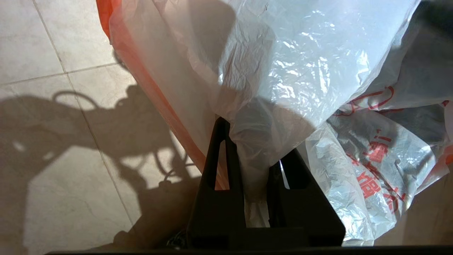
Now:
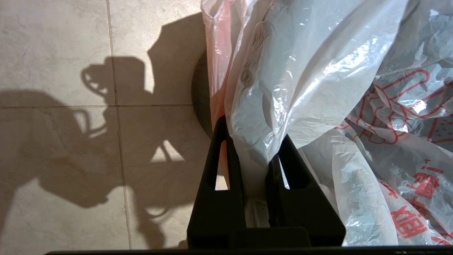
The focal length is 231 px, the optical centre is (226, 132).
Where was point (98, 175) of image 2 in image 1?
[70, 135]
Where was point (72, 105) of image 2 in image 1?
[27, 79]
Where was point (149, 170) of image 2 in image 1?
[113, 125]
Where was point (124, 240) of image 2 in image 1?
[110, 186]
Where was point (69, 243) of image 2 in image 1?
[67, 193]
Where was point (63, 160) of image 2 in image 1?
[37, 128]
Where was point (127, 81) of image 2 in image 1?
[67, 48]
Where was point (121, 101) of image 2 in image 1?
[68, 68]
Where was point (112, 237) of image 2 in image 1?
[99, 185]
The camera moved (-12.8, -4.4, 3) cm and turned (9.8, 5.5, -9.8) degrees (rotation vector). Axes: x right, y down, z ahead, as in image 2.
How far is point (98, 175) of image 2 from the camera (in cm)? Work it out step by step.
In image 1: (70, 135)
Lens distortion: small
Without the rotation = (70, 135) rotated by (-9.8, -5.5, 9.8) degrees = (33, 145)
Shift in x = 33 - 98 = -65 px
Pixels from centre = 33 - 226 = -193 px
Depth = (focal length * move right - pixels from centre * move ahead) / shift = (231 * (-12.8) - (-193) * 3) / (-65) = (-2956.8 - (-579)) / (-65) = -2377.8 / (-65) = 36.6 cm
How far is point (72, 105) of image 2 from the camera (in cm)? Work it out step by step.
In image 1: (27, 79)
Lens distortion: small
Without the rotation = (27, 79) rotated by (-9.8, -5.5, 9.8) degrees = (3, 80)
Shift in x = 3 - 72 = -69 px
Pixels from centre = 3 - 226 = -223 px
Depth = (focal length * move right - pixels from centre * move ahead) / shift = (231 * (-12.8) - (-223) * 3) / (-69) = (-2956.8 - (-669)) / (-69) = -2287.8 / (-69) = 33.2 cm
